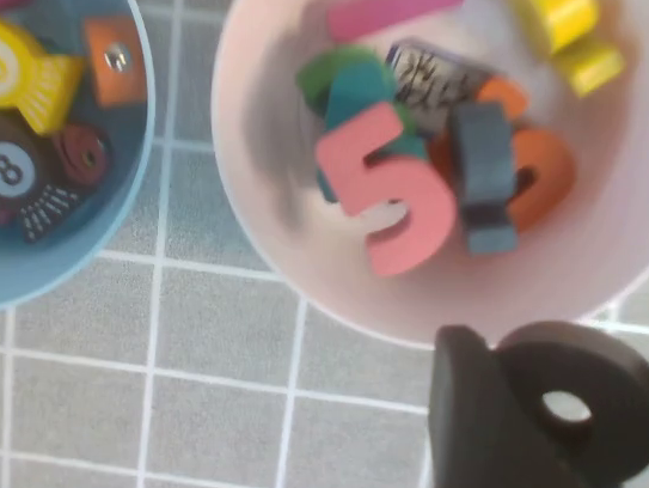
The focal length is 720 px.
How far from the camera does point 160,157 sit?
0.725 feet

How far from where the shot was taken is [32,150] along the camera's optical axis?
0.19 meters

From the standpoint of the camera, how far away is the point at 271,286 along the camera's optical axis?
23.1 cm

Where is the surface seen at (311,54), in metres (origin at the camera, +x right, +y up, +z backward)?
(-0.004, 0.055, -0.209)

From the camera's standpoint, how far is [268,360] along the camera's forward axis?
23.7 centimetres

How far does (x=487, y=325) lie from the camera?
0.631 ft

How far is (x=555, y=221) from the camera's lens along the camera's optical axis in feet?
0.68

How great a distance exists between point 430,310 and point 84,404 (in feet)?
0.41

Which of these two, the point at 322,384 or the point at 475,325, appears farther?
the point at 322,384

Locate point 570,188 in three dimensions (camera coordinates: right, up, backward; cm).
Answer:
(6.9, 1.6, -20.8)

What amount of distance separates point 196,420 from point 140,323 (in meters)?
0.04

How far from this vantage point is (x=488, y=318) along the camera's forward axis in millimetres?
194

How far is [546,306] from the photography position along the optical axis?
7.58 inches

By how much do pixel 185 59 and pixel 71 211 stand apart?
0.183 feet

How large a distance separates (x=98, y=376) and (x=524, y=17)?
6.78 inches

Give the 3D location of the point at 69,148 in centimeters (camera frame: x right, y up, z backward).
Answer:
(-7.3, 2.7, -20.6)

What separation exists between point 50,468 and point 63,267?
0.10m

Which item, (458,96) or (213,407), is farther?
(213,407)

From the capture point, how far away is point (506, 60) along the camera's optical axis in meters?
0.21

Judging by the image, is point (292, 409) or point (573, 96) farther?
point (292, 409)

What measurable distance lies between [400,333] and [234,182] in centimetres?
5.7
